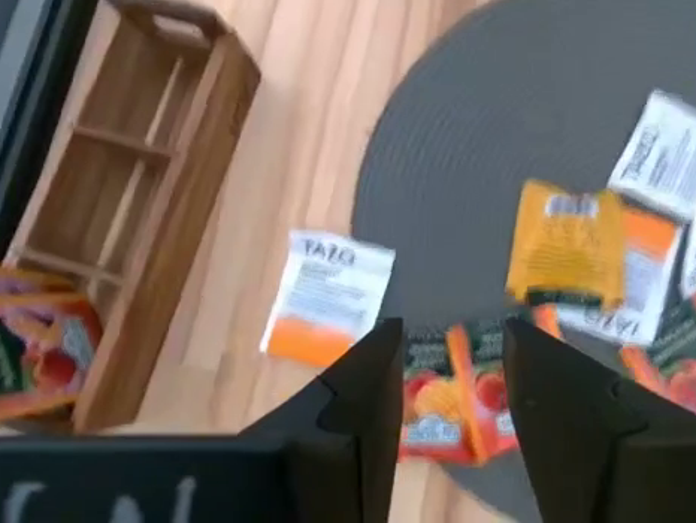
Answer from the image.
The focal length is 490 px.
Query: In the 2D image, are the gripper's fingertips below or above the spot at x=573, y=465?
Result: Above
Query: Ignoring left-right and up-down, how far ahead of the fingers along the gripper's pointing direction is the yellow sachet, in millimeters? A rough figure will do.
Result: About 171 mm
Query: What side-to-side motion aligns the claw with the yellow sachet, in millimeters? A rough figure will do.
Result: Right by 80 mm
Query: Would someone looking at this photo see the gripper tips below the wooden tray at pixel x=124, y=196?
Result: Yes
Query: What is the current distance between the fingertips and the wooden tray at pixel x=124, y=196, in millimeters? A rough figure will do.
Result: About 286 mm
